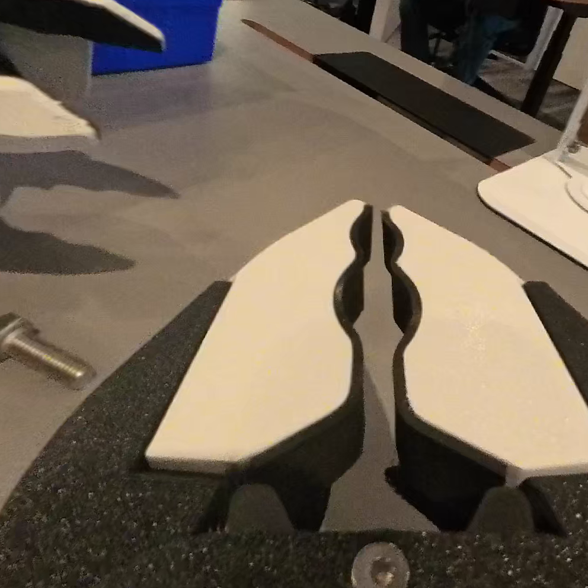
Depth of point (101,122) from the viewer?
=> 34.2 cm or so.
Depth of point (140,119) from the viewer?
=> 35.4 cm or so.
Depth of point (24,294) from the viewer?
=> 22.6 cm or so.
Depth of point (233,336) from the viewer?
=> 8.6 cm or so.
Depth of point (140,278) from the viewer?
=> 24.0 cm or so.
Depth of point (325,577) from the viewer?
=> 5.1 cm or so.
